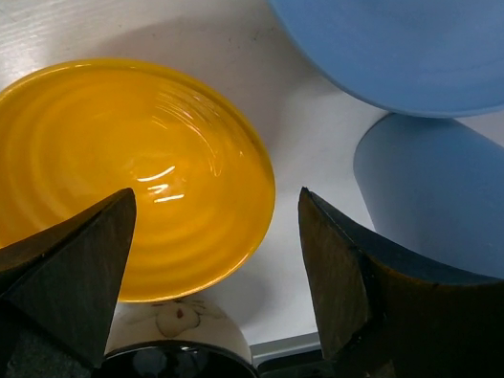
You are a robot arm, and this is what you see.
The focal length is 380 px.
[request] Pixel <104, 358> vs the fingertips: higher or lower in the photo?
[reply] In the photo, pixel <104, 358> appears lower than the fingertips.
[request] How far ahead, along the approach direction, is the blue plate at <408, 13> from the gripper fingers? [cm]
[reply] Around 7.4 centimeters forward.
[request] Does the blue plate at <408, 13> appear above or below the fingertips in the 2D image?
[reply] In the 2D image, the blue plate at <408, 13> is above the fingertips.
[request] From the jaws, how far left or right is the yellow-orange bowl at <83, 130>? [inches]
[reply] Looks like 2.4 inches to the left.
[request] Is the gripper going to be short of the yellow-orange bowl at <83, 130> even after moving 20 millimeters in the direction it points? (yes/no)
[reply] yes
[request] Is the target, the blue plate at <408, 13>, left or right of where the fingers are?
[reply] Right for the blue plate at <408, 13>.
